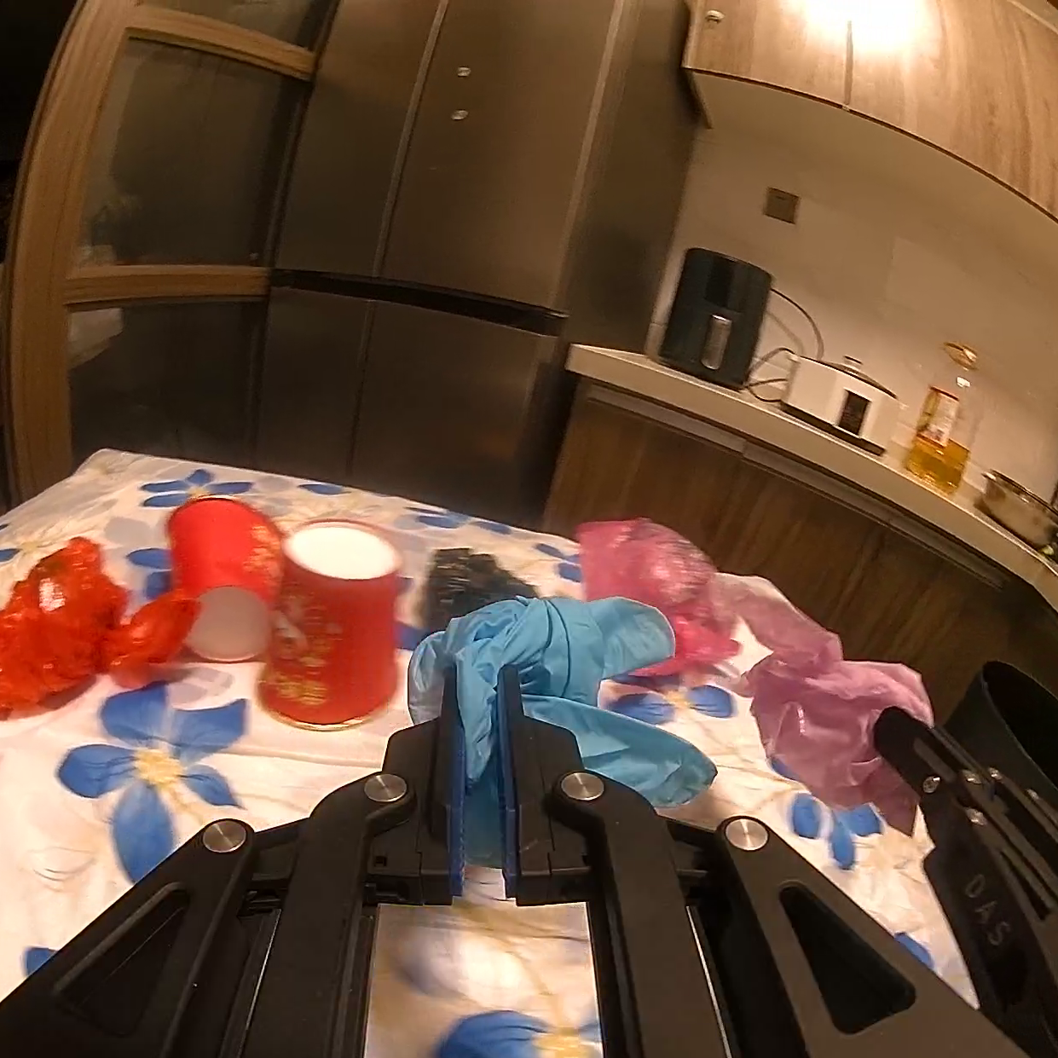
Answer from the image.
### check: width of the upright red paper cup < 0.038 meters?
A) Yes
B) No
B)

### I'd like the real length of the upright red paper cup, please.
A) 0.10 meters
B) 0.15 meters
A)

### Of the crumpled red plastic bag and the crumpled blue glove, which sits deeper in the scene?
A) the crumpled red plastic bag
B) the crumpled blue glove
A)

